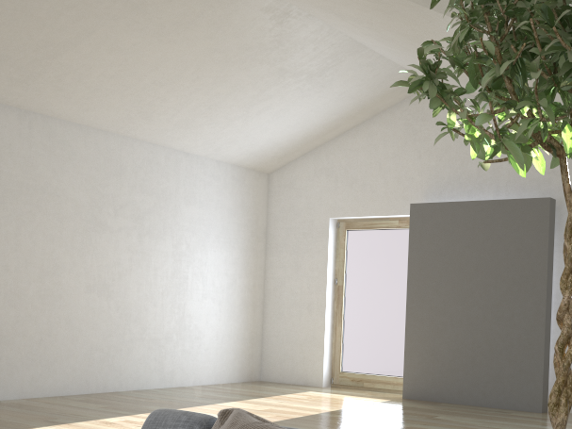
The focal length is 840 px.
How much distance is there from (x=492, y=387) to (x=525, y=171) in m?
7.34

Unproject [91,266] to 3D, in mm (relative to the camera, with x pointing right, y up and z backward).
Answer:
(-2026, -543, -8696)

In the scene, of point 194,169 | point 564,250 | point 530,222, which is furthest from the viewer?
point 194,169

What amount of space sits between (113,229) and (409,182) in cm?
355

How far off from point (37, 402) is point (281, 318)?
3.98 metres

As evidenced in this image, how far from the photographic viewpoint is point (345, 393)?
9.74m

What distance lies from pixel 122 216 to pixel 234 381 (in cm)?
279

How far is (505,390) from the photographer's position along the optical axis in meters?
8.78

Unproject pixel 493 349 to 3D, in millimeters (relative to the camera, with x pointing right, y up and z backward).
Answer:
(2228, -1448, -8909)

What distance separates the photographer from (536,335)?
8.67 meters

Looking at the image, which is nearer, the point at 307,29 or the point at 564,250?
the point at 564,250

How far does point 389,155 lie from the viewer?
33.8 feet

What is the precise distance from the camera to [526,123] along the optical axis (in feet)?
6.34

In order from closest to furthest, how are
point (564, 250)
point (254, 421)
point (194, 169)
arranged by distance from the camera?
point (254, 421)
point (564, 250)
point (194, 169)

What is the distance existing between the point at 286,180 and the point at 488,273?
321 cm

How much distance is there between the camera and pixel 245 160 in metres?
10.7

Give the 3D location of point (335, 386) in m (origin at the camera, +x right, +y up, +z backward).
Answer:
(0.64, -2.20, -10.56)

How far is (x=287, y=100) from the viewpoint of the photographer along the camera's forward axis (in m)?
9.45

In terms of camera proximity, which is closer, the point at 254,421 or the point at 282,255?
the point at 254,421

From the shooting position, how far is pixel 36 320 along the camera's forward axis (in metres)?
8.08

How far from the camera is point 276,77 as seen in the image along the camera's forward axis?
890 centimetres

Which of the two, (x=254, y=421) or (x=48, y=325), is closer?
(x=254, y=421)

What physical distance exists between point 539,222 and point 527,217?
0.15m
